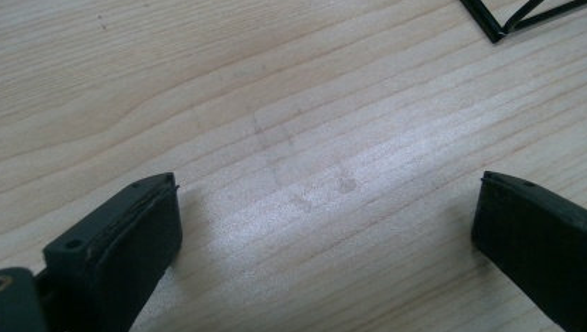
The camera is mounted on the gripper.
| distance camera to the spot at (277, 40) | 12.6 cm |
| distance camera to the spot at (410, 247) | 10.3 cm |
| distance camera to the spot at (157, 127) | 11.5 cm |
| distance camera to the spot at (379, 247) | 10.3 cm |
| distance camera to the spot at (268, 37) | 12.7 cm |
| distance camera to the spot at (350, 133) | 11.5 cm |
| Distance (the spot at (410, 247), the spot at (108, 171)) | 11.0 cm |
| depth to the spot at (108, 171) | 11.1 cm |
